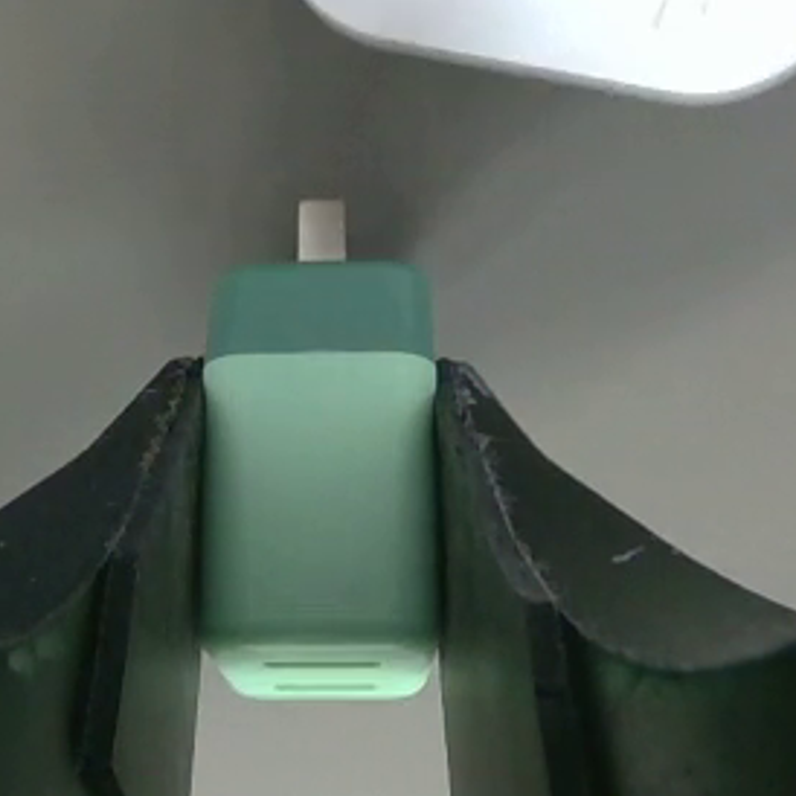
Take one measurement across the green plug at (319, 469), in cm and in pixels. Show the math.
Real span ≈ 6.3 cm
Endpoints: (319, 204), (319, 698)
Span in the image = 698 - 204 = 494 px
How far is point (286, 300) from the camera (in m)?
0.140
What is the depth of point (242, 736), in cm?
23.2
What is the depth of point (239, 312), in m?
0.139
